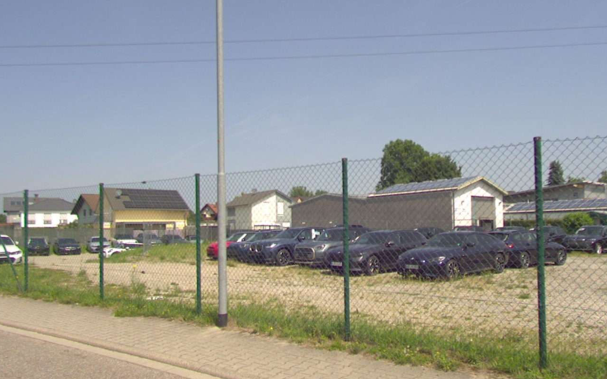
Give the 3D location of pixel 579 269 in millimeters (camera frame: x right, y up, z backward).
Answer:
(10625, -2978, -17866)

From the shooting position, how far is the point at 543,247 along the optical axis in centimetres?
411

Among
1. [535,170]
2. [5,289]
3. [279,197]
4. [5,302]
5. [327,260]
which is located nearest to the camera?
[535,170]

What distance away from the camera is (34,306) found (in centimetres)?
832

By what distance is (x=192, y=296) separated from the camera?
12.3 m

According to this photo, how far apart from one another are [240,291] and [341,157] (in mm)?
8971

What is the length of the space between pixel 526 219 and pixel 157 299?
56711 millimetres

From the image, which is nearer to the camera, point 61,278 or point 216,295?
point 216,295

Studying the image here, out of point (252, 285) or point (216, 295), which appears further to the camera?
point (252, 285)

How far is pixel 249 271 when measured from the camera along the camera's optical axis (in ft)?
63.6

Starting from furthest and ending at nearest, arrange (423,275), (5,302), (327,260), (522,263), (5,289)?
(522,263) > (327,260) > (423,275) > (5,289) > (5,302)

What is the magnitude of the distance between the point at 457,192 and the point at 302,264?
2523cm

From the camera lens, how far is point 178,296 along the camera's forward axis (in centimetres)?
1232

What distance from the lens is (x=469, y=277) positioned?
47.6 feet

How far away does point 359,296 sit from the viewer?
11.7 meters

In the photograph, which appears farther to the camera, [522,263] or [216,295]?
[522,263]

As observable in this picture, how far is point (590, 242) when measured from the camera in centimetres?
2547

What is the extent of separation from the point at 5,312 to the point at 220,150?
16.2 feet

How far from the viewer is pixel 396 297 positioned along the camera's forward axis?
37.3ft

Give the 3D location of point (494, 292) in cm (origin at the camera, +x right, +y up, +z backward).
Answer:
(494, -259, -1200)

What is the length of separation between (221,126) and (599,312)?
7928 mm

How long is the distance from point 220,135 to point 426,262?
9.53 m

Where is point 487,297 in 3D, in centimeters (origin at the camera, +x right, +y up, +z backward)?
(446, -255, -1126)
